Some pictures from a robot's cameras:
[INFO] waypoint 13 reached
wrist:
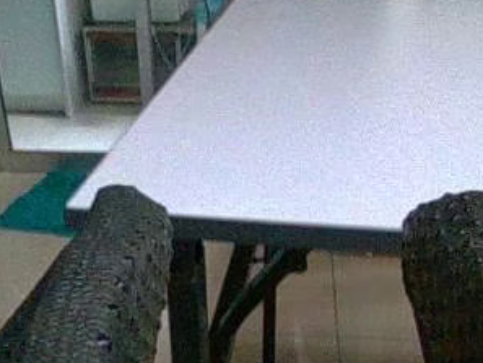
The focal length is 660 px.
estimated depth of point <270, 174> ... 46 centimetres
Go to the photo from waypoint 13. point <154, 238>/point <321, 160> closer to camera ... point <154, 238>
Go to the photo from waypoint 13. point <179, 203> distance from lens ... 42 centimetres
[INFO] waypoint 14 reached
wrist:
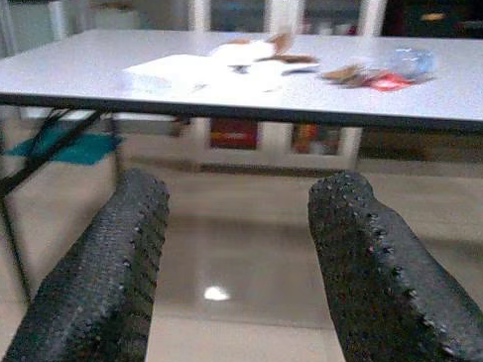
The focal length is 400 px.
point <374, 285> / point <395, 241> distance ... 1 centimetre
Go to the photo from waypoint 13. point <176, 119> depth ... 55 centimetres
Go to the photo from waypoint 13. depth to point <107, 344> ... 7 centimetres
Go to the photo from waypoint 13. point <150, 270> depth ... 9 centimetres
